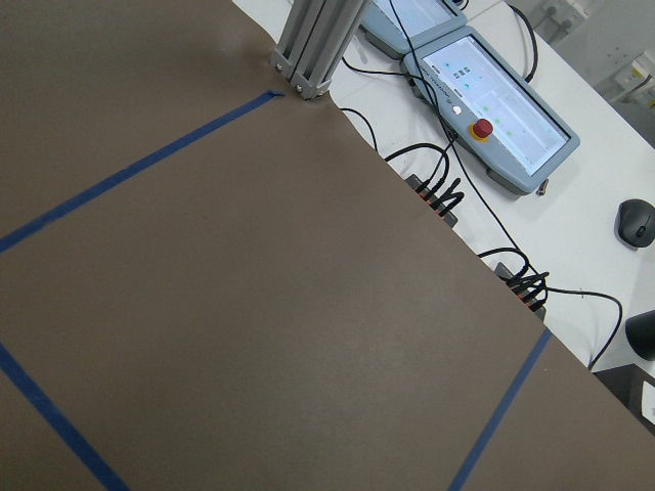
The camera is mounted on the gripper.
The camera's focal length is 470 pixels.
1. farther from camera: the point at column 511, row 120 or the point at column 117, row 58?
The point at column 511, row 120.
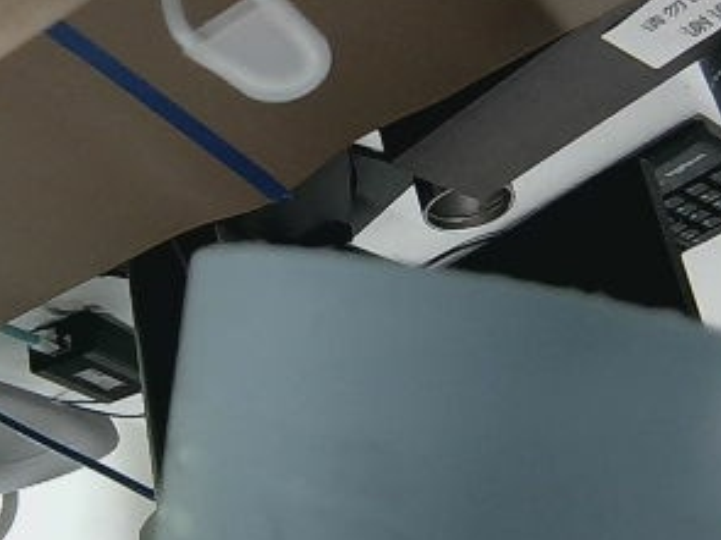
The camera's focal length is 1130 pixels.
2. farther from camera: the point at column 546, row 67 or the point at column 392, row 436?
The point at column 546, row 67.
